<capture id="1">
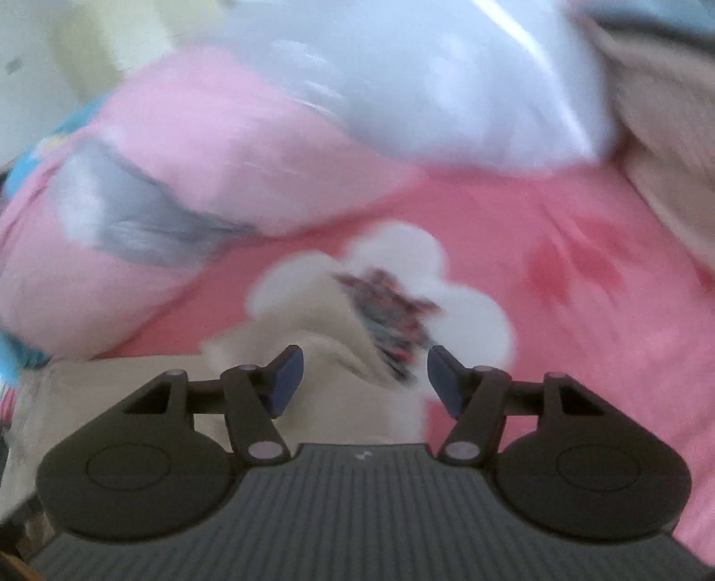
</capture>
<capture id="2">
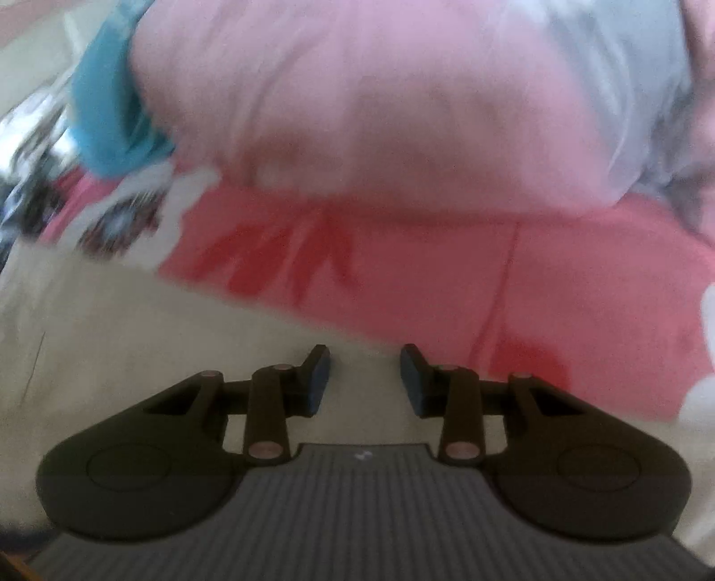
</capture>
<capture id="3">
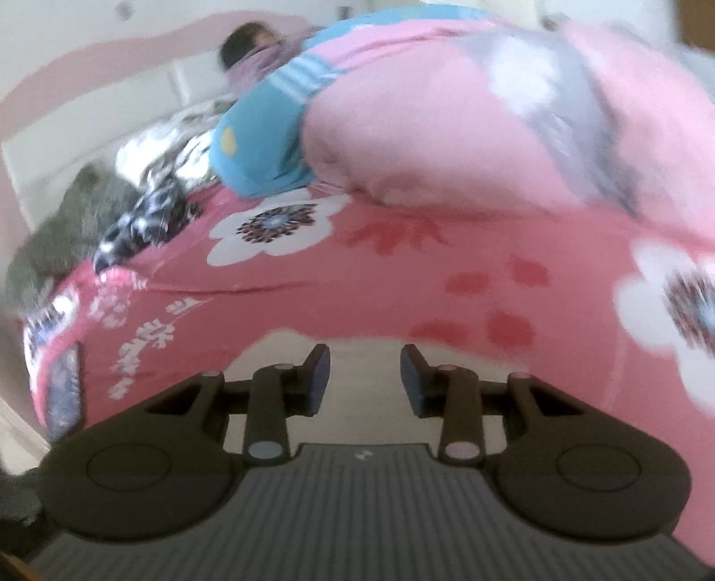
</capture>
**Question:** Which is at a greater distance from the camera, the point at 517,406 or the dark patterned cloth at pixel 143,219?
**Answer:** dark patterned cloth at pixel 143,219

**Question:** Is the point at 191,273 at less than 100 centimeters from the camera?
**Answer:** Yes

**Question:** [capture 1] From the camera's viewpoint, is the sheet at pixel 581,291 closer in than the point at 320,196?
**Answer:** Yes

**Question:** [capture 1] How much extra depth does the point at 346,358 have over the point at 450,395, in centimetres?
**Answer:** 15.6

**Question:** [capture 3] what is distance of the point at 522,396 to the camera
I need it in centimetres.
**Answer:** 7.4

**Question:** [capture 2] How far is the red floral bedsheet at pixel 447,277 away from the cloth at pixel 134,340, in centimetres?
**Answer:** 19.7

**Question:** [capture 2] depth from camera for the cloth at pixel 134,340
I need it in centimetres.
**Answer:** 17.2

